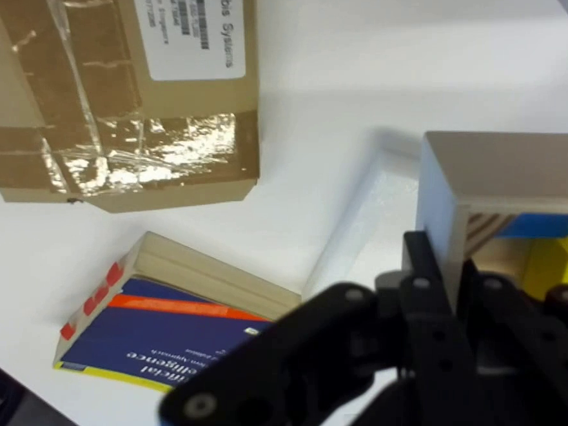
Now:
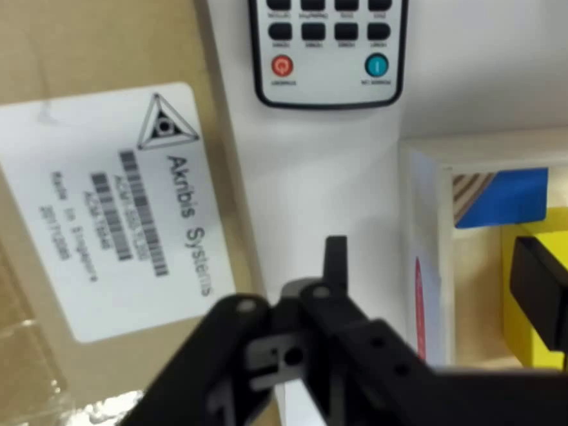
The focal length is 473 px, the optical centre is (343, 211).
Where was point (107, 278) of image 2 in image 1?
[173, 43]
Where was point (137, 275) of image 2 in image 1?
[190, 45]
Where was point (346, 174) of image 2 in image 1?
[325, 6]
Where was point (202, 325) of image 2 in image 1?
on the gripper
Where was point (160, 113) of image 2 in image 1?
out of view
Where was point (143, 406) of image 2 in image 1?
on the gripper
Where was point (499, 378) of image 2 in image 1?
on the gripper
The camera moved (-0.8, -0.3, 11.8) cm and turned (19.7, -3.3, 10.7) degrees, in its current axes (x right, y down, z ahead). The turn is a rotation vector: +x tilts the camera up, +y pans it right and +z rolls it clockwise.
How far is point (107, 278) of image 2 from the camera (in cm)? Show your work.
Same point in image 1: (173, 43)
Lens distortion: small
Without the rotation = (173, 43) rotated by (-19.7, 3.3, -10.7) degrees = (199, 242)
Shift in x = 199 - 107 = 92 px
Pixels from centre = 199 - 343 = -144 px
Depth = (focal length · move right - pixels from centre · move ahead) / shift = (473 · (-0.8) - (-144) · 11.8) / 92 = (-378.4 - (-1699.2)) / 92 = 1320.8 / 92 = 14.4 cm
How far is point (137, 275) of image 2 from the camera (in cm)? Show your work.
Same point in image 1: (190, 45)
Lens distortion: small
Without the rotation = (190, 45) rotated by (-19.7, 3.3, -10.7) degrees = (214, 241)
Shift in x = 214 - 137 = 77 px
Pixels from centre = 214 - 343 = -129 px
Depth = (focal length · move right - pixels from centre · move ahead) / shift = (473 · (-0.8) - (-129) · 11.8) / 77 = (-378.4 - (-1522.2)) / 77 = 1143.8 / 77 = 14.9 cm
